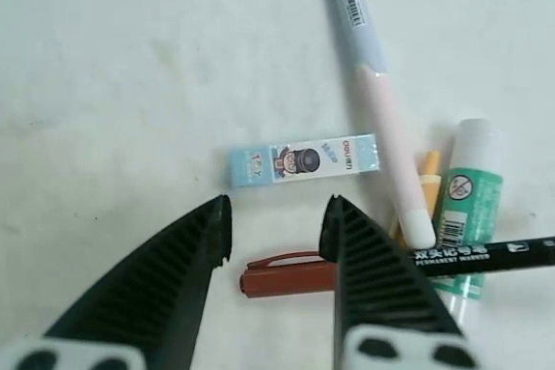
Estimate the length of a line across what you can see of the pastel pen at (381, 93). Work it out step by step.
Actual span: about 1.1 cm
Edges: (365, 98), (391, 91)
Span in the image = sqrt((391 - 365)^2 + (98 - 91)^2) = 27 px
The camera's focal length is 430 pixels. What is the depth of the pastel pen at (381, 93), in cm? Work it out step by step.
Distance = focal length * actual span / span in the image = 430 * 1.1 / 27 = 17.5 cm
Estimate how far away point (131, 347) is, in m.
0.08
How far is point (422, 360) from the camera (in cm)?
7.3
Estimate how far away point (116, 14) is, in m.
0.21
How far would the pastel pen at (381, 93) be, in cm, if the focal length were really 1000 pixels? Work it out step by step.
Distance = focal length * actual span / span in the image = 1000 * 1.1 / 27 = 40.7 cm
